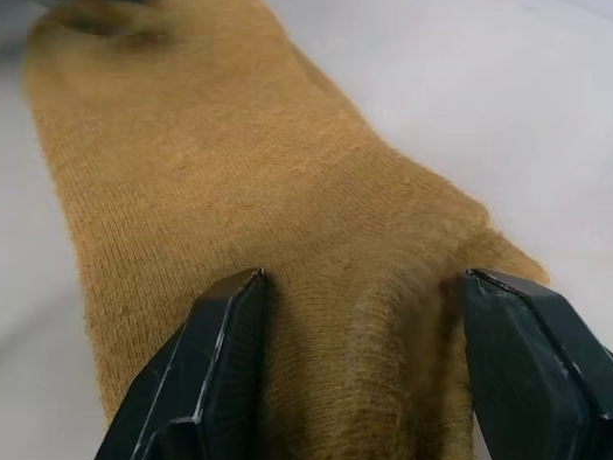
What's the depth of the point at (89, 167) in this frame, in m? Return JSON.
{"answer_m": 0.117}

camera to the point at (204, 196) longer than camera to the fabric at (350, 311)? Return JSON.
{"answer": true}

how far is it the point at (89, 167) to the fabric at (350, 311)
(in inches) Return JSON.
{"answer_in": 3.0}

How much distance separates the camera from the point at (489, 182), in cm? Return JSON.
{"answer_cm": 12.0}

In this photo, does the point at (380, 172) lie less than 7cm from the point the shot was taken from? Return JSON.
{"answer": false}

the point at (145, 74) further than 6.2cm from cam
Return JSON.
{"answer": true}

